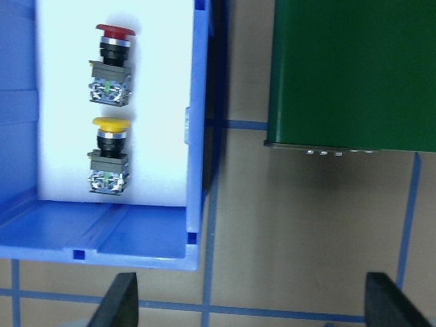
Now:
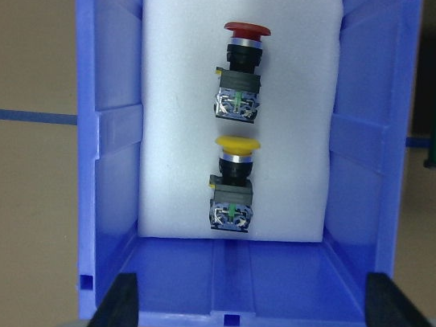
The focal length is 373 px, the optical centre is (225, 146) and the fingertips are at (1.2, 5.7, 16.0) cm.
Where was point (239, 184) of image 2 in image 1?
[113, 156]
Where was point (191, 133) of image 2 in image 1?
[79, 114]
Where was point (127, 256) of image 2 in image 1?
[19, 213]
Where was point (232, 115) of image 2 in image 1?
[104, 100]
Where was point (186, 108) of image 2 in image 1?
[74, 93]
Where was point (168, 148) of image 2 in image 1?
[60, 126]
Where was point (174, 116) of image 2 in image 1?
[64, 100]
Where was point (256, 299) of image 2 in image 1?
[108, 241]
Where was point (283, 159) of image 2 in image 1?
[156, 136]
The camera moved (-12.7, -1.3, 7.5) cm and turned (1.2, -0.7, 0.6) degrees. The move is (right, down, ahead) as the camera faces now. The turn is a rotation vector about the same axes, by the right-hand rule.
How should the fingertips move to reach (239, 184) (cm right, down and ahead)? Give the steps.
Match in image 1: (113, 156)
Lens distortion: small
Without the rotation = (113, 156) rotated by (-1.2, 0.7, -0.6) degrees = (118, 165)
Parallax in x = 118 − 239 = -121 px
Pixels from centre = 118 − 225 = -107 px
Depth = (focal length × move right − pixels from centre × move ahead) ÷ parallax = (373 × (-12.7) − (-107) × 7.5) ÷ (-121) = (-4737.1 − (-802.5)) ÷ (-121) = -3934.6 ÷ (-121) = 32.5 cm
Right of the camera = (x − centre x) × depth ÷ focal length = (239 − 225) × 32.5 ÷ 373 = 1.2 cm
Down from the camera = (y − centre y) × depth ÷ focal length = (184 − 146) × 32.5 ÷ 373 = 3.3 cm
Offset = (right, down, depth) − fingertips = (1.2, 3.3, 32.5) − (1.2, 5.7, 16.0) = (0.0, -2.4, 16.5) cm
Is that point where the fingertips would close? no
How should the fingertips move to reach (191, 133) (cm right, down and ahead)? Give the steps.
Match in image 1: (79, 114)
Lens distortion: small
Without the rotation = (79, 114) rotated by (-1.2, 0.7, -0.6) degrees = (84, 123)
Parallax in x = 84 − 191 = -107 px
Pixels from centre = 84 − 225 = -141 px
Depth = (focal length × move right − pixels from centre × move ahead) ÷ parallax = (373 × (-12.7) − (-141) × 7.5) ÷ (-107) = (-4737.1 − (-1057.5)) ÷ (-107) = -3679.6 ÷ (-107) = 34.4 cm
Right of the camera = (x − centre x) × depth ÷ focal length = (191 − 225) × 34.4 ÷ 373 = -3.1 cm
Down from the camera = (y − centre y) × depth ÷ focal length = (133 − 146) × 34.4 ÷ 373 = -1.2 cm
Offset = (right, down, depth) − fingertips = (-3.1, -1.2, 34.4) − (1.2, 5.7, 16.0) = (-4.3, -6.9, 18.4) cm
Is that point where the fingertips would close? no
